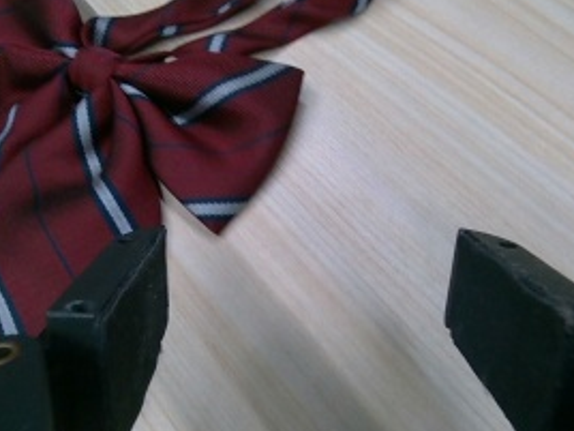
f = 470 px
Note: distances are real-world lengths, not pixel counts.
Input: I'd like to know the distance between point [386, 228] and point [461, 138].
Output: 4.0 centimetres
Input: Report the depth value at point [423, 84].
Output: 15.9 centimetres
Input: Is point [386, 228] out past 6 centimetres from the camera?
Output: yes
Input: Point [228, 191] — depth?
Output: 14.1 centimetres
